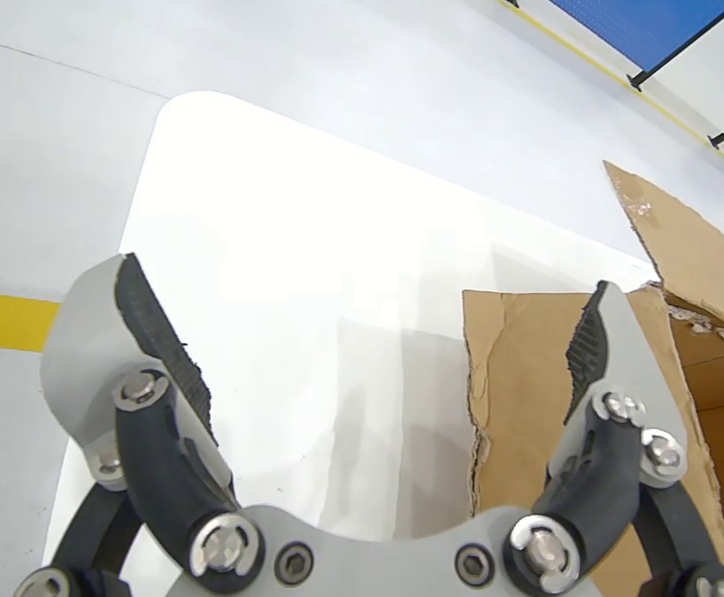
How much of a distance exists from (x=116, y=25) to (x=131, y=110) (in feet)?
0.961

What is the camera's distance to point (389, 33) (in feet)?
5.603

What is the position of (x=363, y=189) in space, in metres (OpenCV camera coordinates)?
(0.001, -0.098, 0.383)

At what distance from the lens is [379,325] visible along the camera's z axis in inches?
13.28

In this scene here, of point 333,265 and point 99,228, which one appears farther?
point 99,228

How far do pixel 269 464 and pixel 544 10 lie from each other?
333.5 centimetres

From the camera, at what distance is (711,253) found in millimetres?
336

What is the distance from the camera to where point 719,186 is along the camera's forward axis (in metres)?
3.051

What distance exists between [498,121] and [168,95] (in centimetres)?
139.7

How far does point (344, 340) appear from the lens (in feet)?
1.040

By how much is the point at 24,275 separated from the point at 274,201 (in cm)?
75.2

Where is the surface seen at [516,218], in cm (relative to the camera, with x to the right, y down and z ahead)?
(18.2, -9.4, 49.1)

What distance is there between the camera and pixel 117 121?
1.004 metres

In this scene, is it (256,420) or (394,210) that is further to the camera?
(394,210)

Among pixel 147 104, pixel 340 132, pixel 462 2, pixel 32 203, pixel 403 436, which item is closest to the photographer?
pixel 403 436

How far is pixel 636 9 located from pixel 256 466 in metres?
3.667

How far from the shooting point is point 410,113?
157.2 cm

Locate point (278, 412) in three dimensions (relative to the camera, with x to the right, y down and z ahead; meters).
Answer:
(-0.052, 0.071, 0.274)

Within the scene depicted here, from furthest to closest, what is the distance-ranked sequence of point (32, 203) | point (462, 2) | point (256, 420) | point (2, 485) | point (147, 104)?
point (462, 2), point (147, 104), point (32, 203), point (2, 485), point (256, 420)

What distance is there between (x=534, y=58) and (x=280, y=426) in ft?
9.067

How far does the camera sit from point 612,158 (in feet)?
7.673

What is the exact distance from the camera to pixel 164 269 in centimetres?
26.9

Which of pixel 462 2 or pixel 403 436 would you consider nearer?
pixel 403 436
